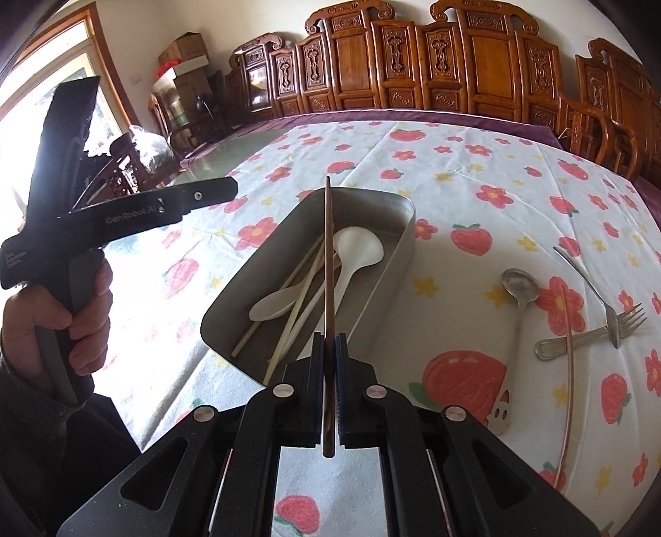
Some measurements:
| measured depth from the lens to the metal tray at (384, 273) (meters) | 0.180 |
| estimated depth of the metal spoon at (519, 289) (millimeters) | 196 |
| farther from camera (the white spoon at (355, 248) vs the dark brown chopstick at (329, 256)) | white spoon |
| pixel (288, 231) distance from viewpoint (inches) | 10.3 |
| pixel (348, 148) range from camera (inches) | 18.8 |
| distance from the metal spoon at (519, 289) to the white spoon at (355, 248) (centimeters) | 16.9 |
